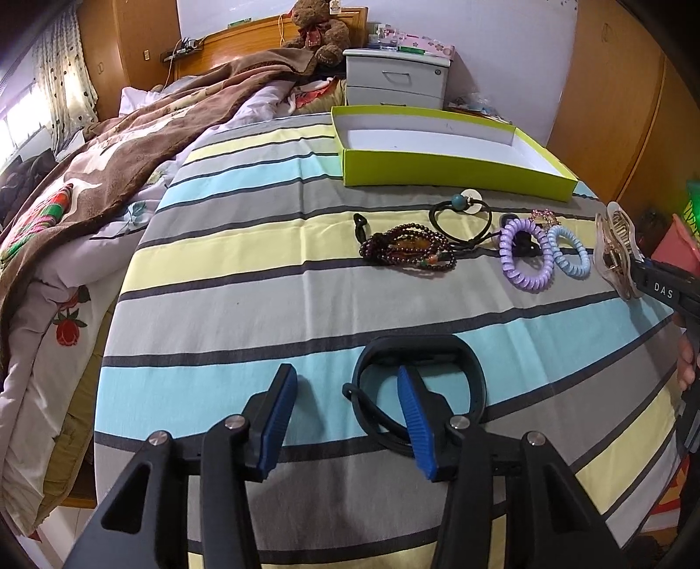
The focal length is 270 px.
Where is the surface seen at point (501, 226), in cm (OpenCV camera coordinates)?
(12.1, -5.8, 17.9)

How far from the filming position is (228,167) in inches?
9.54

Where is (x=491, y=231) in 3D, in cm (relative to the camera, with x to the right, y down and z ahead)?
(11.5, -5.5, 18.5)

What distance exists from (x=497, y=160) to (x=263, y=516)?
38.9 cm

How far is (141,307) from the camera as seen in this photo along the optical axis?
0.476 feet

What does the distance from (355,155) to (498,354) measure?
17.1 centimetres

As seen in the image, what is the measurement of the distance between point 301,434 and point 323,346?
0.045 m

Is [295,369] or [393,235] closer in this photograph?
[295,369]

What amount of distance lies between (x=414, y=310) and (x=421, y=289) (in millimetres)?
16

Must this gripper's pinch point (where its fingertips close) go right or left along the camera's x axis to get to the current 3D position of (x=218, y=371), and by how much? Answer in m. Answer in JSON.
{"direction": "left", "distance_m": 0.065}

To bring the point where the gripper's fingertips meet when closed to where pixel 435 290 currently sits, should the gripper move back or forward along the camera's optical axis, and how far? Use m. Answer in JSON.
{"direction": "forward", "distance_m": 0.022}

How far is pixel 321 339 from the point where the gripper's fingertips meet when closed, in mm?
20

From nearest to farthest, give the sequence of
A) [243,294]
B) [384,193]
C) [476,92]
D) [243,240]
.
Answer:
[243,294]
[243,240]
[384,193]
[476,92]

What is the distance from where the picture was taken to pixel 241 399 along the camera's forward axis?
0.383 feet

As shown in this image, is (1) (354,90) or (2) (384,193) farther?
(1) (354,90)

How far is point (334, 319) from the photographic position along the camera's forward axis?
141 mm

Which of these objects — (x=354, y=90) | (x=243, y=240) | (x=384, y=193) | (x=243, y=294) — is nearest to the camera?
(x=243, y=294)

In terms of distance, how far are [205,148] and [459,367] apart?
382mm

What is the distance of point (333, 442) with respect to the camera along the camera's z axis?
0.349 feet

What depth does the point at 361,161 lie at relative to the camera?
0.190 meters

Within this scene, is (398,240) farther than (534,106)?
No

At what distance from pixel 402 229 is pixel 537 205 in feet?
0.576

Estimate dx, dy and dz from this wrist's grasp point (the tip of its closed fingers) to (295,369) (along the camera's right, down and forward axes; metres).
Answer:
(-0.024, -0.002, -0.004)

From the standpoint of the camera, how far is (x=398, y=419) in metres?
0.112

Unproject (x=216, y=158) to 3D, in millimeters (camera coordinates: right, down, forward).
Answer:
(-154, -169, 260)

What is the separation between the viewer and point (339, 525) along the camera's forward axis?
8.4cm

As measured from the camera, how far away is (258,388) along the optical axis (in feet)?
0.395
